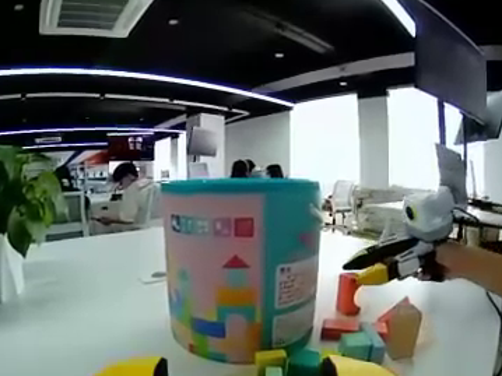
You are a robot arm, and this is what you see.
### To line the potted plant up vertically with the red block at pixel (334,326) in the picture, must the potted plant slide to the right?
yes

### Suppose the picture is rotated 270 degrees clockwise. Is the red block at pixel (334,326) then in the top or bottom half?
top

### To put the potted plant at the image centre by sliding the object itself, should it move right or left?
right

